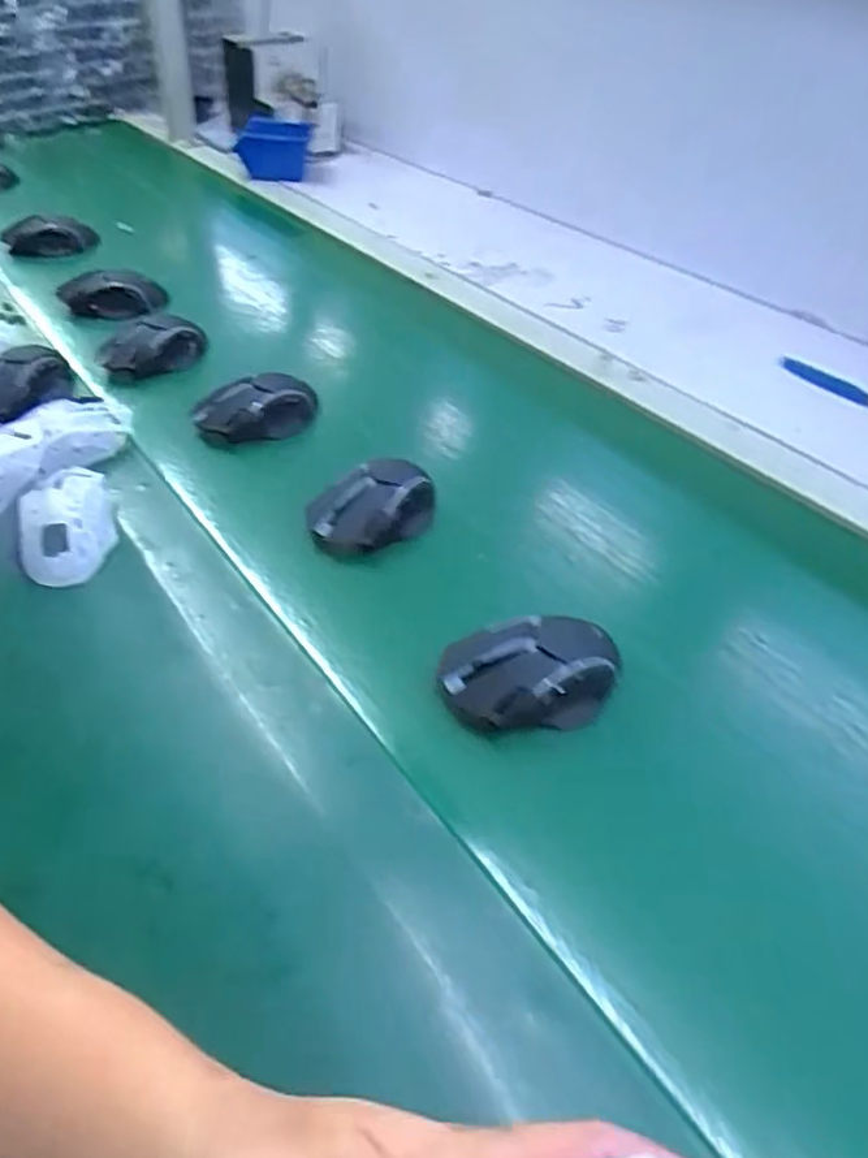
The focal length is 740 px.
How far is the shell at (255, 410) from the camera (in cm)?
64.6
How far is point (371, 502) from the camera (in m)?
0.54
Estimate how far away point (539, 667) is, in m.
0.43
